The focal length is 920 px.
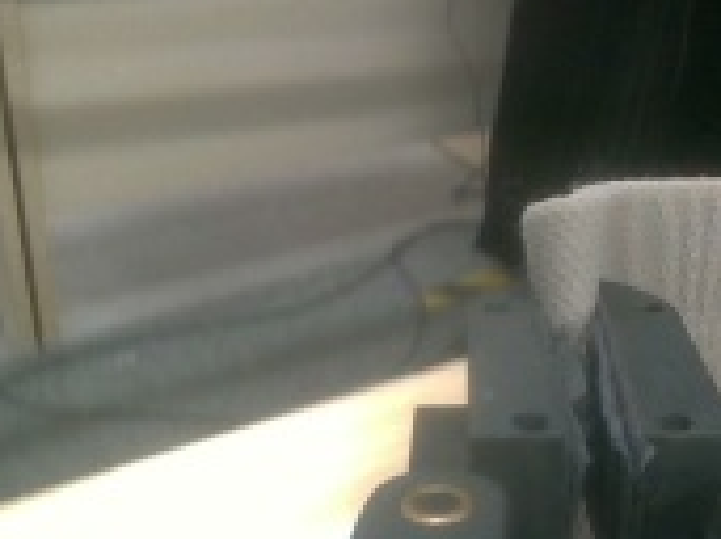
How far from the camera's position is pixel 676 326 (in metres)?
0.102

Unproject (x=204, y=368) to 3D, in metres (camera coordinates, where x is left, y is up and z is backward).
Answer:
(0.256, -0.167, -1.574)

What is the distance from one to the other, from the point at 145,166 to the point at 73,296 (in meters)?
0.310

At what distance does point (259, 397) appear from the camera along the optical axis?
4.994ft

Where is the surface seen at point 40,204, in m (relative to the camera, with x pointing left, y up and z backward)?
(0.491, 0.100, -1.499)

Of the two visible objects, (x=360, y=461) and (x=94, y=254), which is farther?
(x=94, y=254)

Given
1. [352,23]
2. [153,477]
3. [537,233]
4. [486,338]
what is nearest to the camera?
[486,338]

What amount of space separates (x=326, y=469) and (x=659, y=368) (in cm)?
40.7

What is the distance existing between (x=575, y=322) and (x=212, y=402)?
1.421 m

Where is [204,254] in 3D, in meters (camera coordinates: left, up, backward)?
(0.304, 0.028, -1.888)

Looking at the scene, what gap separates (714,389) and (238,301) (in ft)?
5.547

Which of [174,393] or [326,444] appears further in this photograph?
[174,393]

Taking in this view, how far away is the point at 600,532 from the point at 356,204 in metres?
2.059

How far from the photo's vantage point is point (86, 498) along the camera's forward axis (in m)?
0.453

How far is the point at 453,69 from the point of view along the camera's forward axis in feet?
6.103

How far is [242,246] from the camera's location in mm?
1933

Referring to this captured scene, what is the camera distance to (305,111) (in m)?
1.705

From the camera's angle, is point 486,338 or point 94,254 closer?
point 486,338

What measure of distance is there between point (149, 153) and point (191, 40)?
0.652ft

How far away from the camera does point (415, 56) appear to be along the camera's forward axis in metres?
1.789

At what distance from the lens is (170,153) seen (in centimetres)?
159.3

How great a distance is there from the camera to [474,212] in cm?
216.5

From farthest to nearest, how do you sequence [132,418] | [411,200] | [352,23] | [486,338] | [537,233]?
[411,200] > [352,23] > [132,418] > [537,233] > [486,338]
